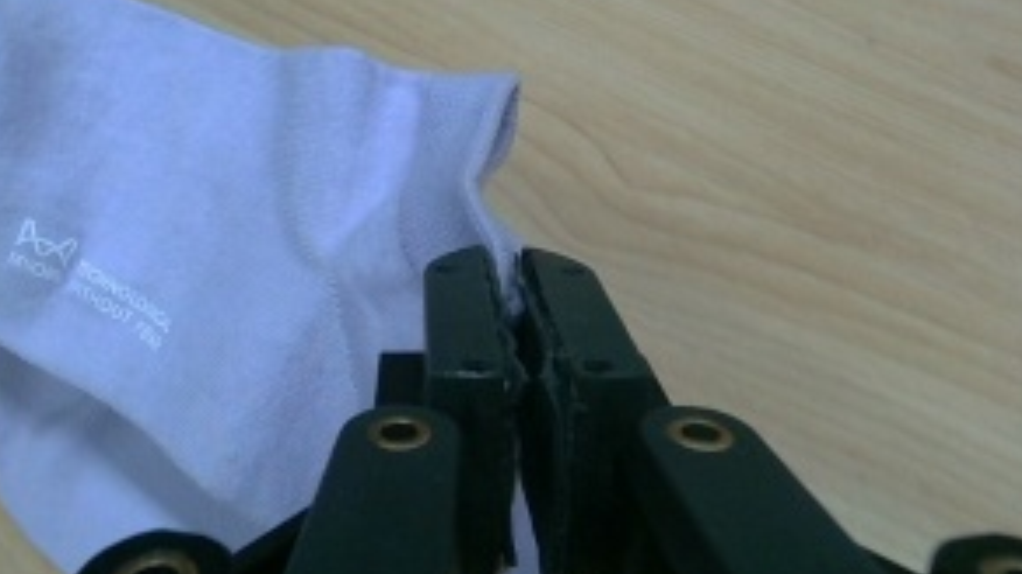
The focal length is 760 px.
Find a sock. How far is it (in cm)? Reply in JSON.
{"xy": [166, 197], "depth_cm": 14.8}
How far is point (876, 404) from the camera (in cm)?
18.3
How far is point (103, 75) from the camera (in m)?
0.165
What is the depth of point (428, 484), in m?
0.063
